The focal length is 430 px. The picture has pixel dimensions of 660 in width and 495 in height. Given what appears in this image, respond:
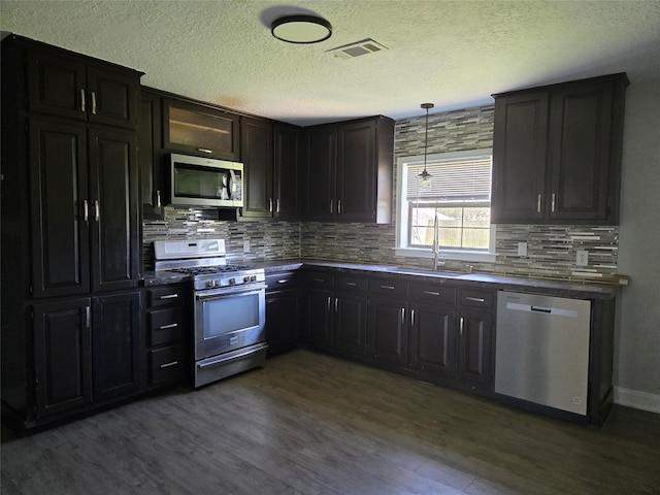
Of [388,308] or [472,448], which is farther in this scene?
[388,308]

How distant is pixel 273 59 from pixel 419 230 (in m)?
2.35

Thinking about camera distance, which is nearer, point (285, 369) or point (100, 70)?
point (100, 70)

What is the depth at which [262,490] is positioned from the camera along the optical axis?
221 centimetres

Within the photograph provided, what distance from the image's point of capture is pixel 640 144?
10.6 feet

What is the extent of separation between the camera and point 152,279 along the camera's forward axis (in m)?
3.26

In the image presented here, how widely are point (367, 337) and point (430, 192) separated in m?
1.59

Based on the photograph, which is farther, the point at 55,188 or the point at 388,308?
the point at 388,308

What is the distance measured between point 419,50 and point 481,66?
553 millimetres

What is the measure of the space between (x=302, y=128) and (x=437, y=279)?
2.42 metres

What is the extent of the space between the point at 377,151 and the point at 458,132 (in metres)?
0.79

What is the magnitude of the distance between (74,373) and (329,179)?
2.95 m

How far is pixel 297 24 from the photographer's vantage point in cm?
226

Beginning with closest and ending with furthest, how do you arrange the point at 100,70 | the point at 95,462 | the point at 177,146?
the point at 95,462 < the point at 100,70 < the point at 177,146

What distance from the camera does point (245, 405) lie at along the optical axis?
3207 mm

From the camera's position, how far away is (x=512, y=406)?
3.25 metres

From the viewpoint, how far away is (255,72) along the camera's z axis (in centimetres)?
310

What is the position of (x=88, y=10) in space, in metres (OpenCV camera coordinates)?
(-1.24, -1.21, 2.21)

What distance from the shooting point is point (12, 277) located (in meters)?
2.74

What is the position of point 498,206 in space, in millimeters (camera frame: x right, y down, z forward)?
(1388, -335, 3549)

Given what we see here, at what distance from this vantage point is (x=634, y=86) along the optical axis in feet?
10.6

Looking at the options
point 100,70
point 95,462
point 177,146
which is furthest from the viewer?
point 177,146

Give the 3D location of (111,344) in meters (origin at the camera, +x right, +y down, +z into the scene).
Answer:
(-1.55, 0.69, 3.06)
